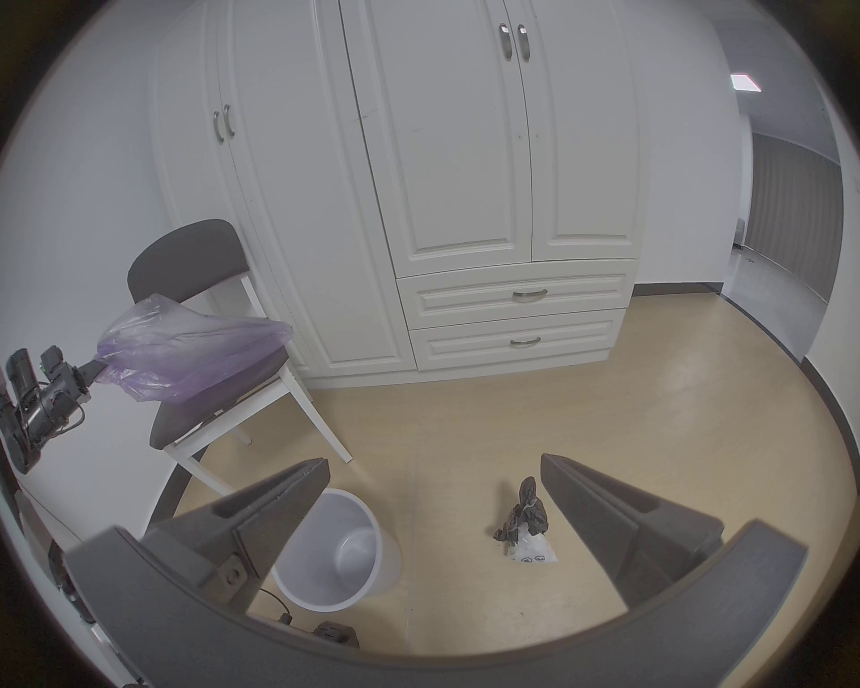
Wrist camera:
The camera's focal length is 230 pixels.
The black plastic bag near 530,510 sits 15 in from the camera.
